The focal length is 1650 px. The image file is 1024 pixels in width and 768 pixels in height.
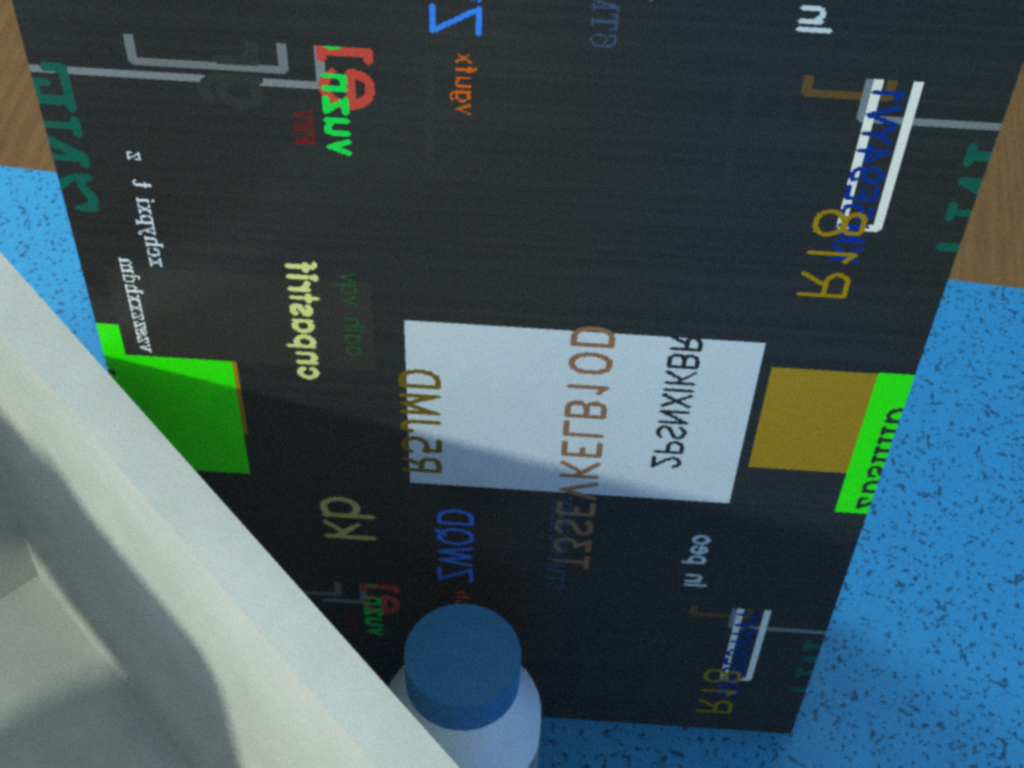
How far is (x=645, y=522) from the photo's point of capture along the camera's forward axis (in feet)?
1.42

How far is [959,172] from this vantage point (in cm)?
33.1

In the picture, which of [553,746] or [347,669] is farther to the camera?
[553,746]

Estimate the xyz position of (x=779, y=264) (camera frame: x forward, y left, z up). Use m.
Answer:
(0.354, -0.058, 0.026)

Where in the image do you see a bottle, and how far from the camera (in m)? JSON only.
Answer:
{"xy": [471, 688], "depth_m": 0.416}

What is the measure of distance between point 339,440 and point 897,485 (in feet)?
0.81

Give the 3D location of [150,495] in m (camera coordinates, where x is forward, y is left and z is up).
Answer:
(0.366, 0.080, -0.025)

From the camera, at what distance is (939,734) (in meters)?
0.52

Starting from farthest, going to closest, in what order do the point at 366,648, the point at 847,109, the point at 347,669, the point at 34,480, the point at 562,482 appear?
the point at 366,648 > the point at 34,480 > the point at 562,482 > the point at 347,669 > the point at 847,109

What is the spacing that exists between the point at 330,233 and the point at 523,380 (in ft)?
0.21

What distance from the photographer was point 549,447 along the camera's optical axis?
16.16 inches

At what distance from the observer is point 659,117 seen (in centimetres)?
32.4

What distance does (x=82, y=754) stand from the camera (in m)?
0.51

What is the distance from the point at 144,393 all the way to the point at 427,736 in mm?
123

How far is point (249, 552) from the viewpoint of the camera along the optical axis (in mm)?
358

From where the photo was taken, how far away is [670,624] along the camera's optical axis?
18.63 inches

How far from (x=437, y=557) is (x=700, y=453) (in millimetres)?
86

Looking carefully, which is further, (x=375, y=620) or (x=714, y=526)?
(x=375, y=620)
